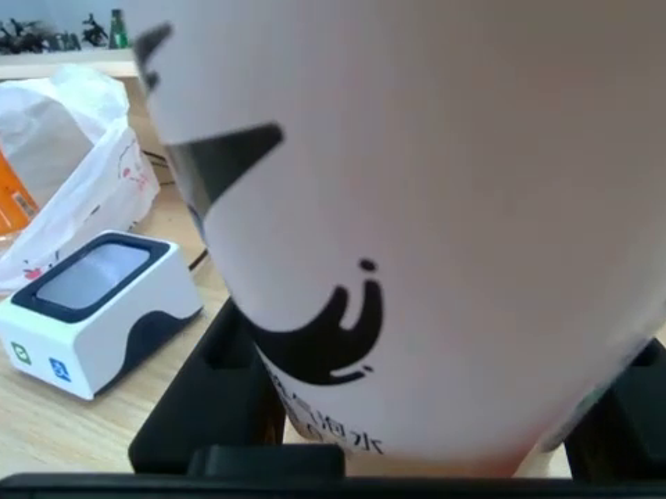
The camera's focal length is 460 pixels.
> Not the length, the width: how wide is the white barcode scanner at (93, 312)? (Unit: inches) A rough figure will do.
6 in.
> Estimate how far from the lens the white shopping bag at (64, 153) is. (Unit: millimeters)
595 mm.
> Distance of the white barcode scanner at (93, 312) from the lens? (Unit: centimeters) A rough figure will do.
30 cm.
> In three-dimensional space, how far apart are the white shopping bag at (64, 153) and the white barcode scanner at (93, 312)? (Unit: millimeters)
405 mm.
